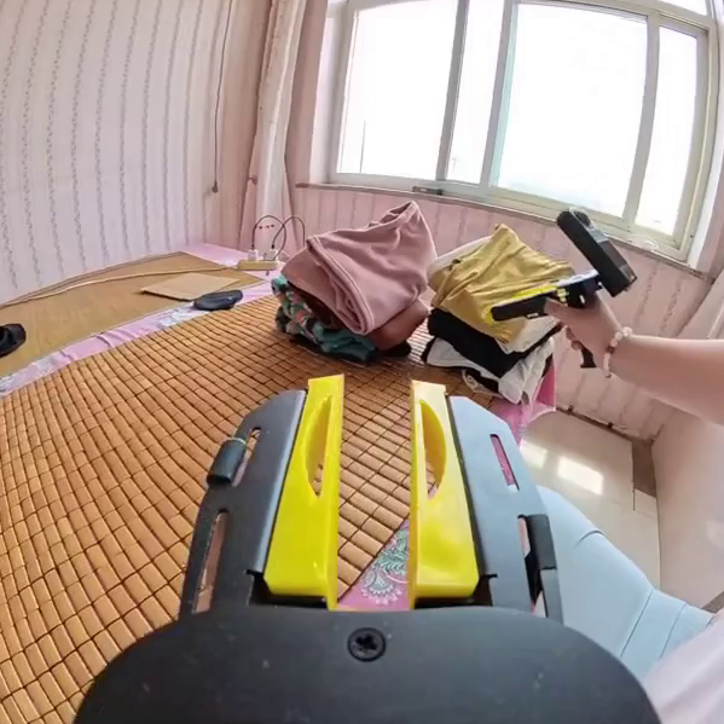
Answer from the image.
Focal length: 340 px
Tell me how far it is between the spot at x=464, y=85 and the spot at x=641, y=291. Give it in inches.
61.5 in

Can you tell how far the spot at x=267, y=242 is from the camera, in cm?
228.4 cm

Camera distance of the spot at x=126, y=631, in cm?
28.1 cm

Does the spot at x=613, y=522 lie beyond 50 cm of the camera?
yes

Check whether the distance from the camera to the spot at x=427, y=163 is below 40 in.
no

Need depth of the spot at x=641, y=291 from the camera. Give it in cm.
133.2 cm

